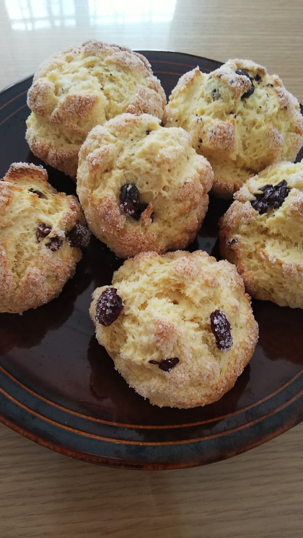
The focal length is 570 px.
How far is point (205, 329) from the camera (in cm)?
24.2
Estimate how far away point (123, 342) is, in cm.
24.4
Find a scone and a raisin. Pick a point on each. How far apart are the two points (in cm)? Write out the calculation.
Scone: pixel (177, 327), depth ≈ 23.3 cm
Raisin: pixel (221, 330), depth ≈ 23.7 cm
Offset across the image ≈ 1.9 cm
Depth offset = 23.7 - 23.3 = 0.4 cm
Distance = sqrt(offset across the image^2 + depth offset^2) = sqrt(1.9^2 + 0.4^2) = 1.9 cm
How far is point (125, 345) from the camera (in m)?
0.241
